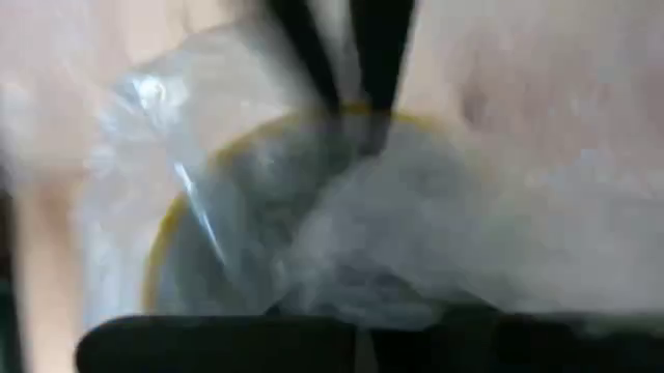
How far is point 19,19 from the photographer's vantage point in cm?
21.5

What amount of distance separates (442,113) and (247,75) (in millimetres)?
114

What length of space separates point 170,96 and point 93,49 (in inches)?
2.37

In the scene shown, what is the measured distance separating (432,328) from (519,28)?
19.1 cm

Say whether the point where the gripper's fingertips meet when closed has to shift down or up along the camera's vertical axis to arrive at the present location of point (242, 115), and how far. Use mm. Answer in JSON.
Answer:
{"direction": "up", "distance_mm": 61}

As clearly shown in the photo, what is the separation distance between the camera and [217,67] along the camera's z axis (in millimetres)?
199

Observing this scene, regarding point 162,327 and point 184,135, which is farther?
point 184,135

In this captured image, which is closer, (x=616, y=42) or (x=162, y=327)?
(x=162, y=327)

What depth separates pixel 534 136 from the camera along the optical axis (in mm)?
174

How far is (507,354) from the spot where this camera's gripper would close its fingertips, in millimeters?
74

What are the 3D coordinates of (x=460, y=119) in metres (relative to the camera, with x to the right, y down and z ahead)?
(0.068, -0.036, 0.179)

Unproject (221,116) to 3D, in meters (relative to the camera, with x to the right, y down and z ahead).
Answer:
(-0.066, -0.042, 0.199)

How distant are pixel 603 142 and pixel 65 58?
0.312 metres

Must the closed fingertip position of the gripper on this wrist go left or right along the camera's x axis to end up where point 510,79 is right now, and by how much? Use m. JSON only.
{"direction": "right", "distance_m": 0.085}

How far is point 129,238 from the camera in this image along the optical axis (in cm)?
19.0

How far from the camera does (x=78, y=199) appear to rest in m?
0.193

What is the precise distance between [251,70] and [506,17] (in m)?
0.147

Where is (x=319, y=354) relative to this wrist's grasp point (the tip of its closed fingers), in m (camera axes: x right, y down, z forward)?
(-0.012, -0.001, -0.074)

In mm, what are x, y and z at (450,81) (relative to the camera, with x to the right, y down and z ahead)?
(65, -58, 182)

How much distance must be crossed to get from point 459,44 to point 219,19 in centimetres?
14.1

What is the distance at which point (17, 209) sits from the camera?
195 millimetres

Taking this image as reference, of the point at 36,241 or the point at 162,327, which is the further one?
the point at 36,241

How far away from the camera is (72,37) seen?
20.9 cm

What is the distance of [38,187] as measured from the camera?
0.196 meters

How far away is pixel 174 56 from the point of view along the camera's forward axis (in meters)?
0.200
